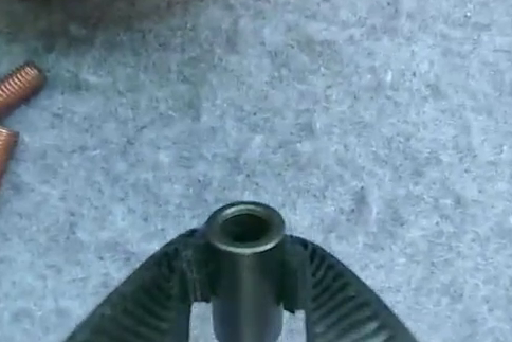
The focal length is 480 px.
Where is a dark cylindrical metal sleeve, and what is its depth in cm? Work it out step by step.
Location: (244, 231)
Endpoints: (211, 277), (280, 277)
Apparent size = 280 - 211 = 69 px
Real size: about 1.6 cm
Depth = focal length * real size / apparent size = 480 * 1.6 / 69 = 11.1 cm
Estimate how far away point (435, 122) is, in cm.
16.3
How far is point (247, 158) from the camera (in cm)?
16.4
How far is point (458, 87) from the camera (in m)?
0.164
